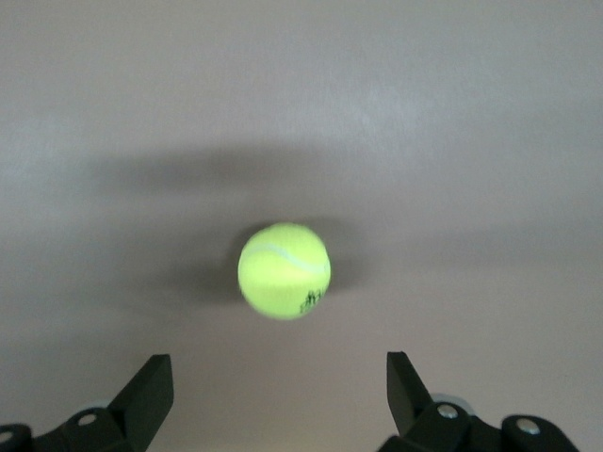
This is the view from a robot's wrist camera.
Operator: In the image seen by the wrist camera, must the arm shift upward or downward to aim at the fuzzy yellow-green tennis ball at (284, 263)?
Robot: Up.
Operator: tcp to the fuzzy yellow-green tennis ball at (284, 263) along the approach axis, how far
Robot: Around 9.0 cm.
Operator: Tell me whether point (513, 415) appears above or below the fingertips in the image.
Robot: Below.
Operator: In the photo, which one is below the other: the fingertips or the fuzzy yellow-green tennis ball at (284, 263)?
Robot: The fingertips.
